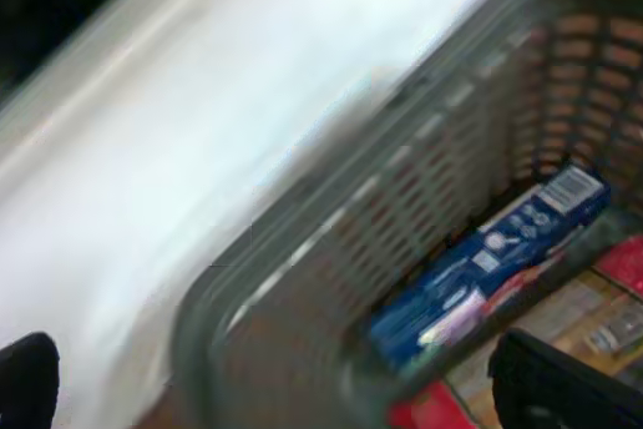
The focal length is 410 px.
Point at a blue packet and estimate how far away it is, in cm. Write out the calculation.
Location: (439, 309)
Edges: (384, 356), (591, 174)
Size in the image = √((591 - 384)² + (356 - 174)²) = 276 px
Physical size ≈ 26.7 cm
Distance from the camera = focal length × physical size / size in the image = 410 × 26.7 / 276 = 39.7 cm
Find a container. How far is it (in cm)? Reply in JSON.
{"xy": [550, 86], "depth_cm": 35.3}
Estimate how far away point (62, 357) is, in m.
0.08
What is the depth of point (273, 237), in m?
0.31
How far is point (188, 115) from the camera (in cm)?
36.3
